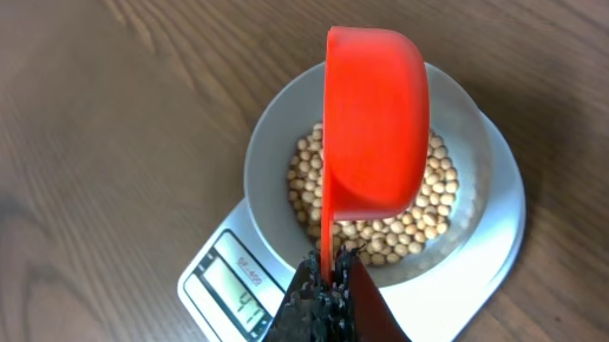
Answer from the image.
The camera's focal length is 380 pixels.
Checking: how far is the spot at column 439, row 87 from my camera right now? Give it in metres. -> ~0.18 m
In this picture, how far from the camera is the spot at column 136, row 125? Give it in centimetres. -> ~35 cm
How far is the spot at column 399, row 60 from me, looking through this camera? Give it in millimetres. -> ~97 mm
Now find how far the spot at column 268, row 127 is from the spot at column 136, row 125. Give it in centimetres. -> ~20 cm
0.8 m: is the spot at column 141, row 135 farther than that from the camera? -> no
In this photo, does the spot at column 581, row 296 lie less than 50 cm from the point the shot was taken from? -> yes
